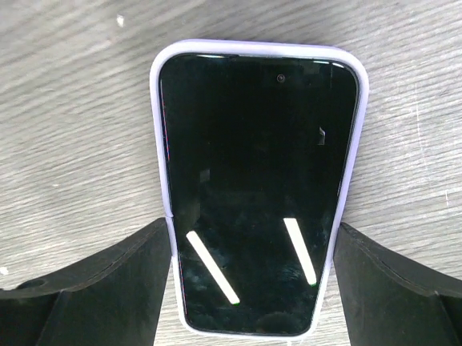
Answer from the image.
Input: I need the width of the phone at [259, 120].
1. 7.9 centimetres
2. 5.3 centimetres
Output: 1
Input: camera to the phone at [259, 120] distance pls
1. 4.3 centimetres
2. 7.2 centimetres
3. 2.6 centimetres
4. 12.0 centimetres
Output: 4
